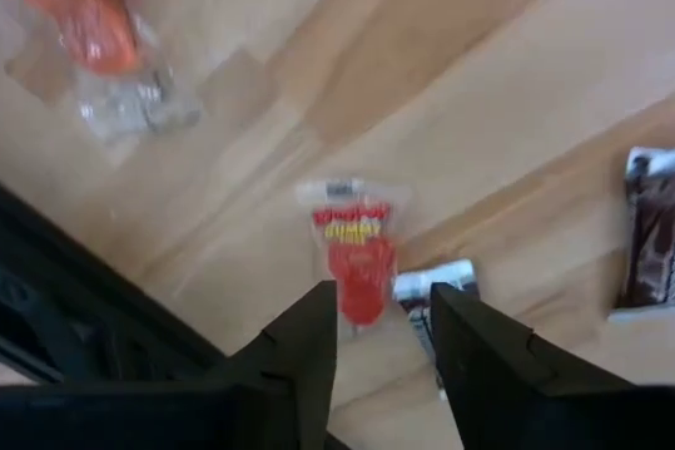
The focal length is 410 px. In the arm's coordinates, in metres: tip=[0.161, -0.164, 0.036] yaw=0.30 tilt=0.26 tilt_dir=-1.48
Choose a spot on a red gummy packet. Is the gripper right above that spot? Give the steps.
Red gummy packet: pixel (353, 206)
Spot straight below the gripper: (383, 215)
Gap right in the picture ≈ -0.011 m
Gap up in the picture ≈ 0.003 m
Picture right, in the arm's axes = (cos(yaw), sin(yaw)) = (cos(0.30), sin(0.30)) = (0.955, 0.296)
Picture up, in the arm's axes = (-sin(yaw), cos(yaw)) = (-0.296, 0.955)
Move = gap right × picture right + gap up × picture up = -0.011 × (0.955, 0.296) + 0.003 × (-0.296, 0.955) = (-0.011, 0.000) m
New position = tip + move = (0.161, -0.164) + (-0.011, 0.000) = (0.150, -0.164) m
Length of the move = √((-0.011)² + 0.000²) = 0.011 m
Lined up (within 0.02 m)? 0.011 < 0.02, so yes
